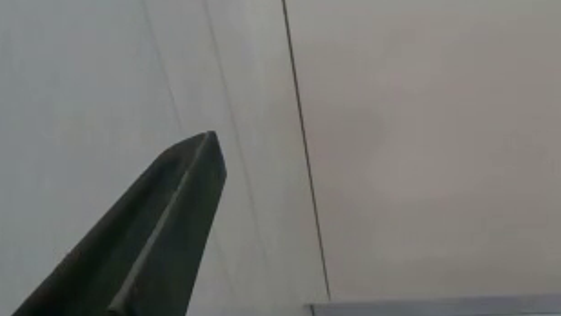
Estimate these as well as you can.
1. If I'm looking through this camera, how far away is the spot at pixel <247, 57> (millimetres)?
Approximately 519 millimetres.
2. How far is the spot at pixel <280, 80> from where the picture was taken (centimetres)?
Approximately 58.2 centimetres.
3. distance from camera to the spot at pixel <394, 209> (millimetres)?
Approximately 653 millimetres.
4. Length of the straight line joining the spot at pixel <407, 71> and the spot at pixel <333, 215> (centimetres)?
Approximately 20.6 centimetres.
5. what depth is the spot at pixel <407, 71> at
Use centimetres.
Approximately 53.8 centimetres.
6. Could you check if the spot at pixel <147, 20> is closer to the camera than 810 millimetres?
Yes.
